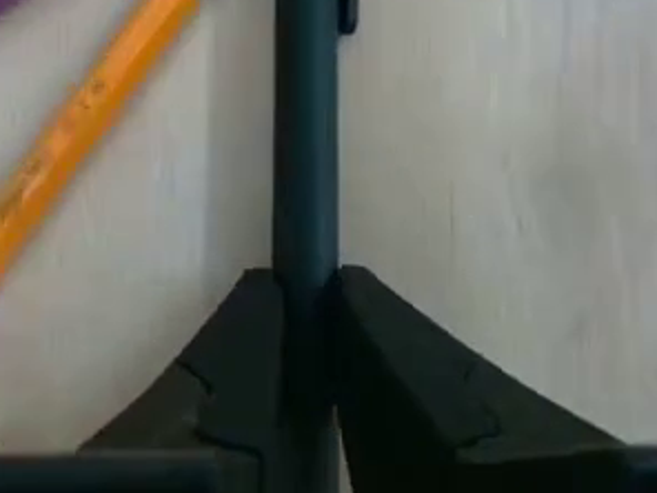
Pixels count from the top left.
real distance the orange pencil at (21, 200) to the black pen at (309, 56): 1.7 inches
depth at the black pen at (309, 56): 3.8 inches
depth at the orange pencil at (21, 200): 3.6 inches
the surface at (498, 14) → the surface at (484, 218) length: 1.1 inches
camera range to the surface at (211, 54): 3.9 inches
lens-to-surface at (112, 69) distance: 3.7 inches
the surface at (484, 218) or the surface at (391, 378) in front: the surface at (391, 378)
